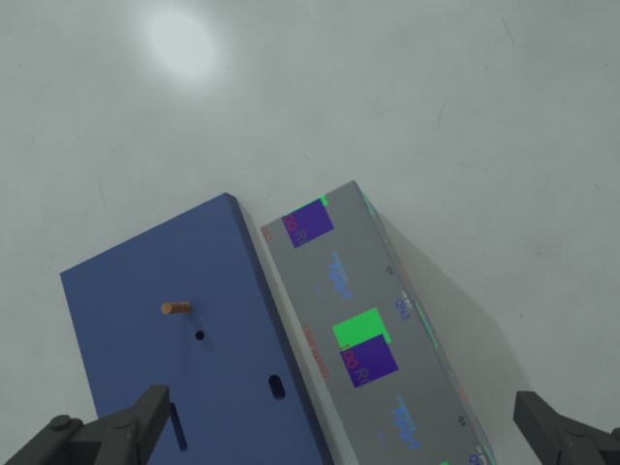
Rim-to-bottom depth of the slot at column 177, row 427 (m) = 0.006
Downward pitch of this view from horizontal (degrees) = 73
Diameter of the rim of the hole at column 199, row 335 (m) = 0.005
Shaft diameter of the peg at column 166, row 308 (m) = 0.005
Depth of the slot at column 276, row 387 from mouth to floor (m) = 0.009
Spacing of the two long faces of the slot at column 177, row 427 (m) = 0.004
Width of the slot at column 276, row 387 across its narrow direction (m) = 0.006
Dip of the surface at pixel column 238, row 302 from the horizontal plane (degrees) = 0
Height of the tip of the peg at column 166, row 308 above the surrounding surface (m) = 0.018
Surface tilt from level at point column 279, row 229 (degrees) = 0
